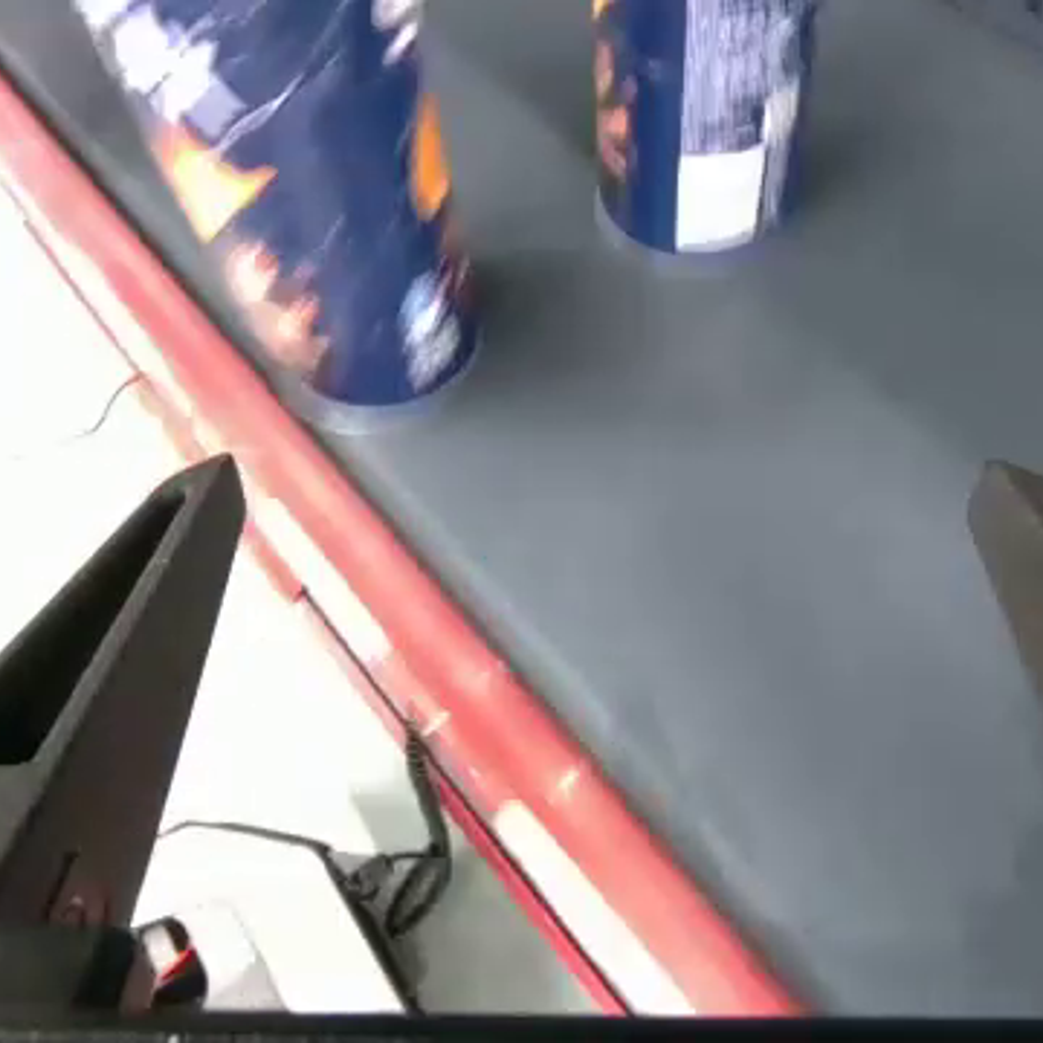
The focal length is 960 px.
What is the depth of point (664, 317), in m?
0.30
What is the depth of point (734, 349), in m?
0.29
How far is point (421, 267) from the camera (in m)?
0.24
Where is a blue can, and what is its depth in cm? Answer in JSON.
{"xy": [702, 59], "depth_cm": 24.7}
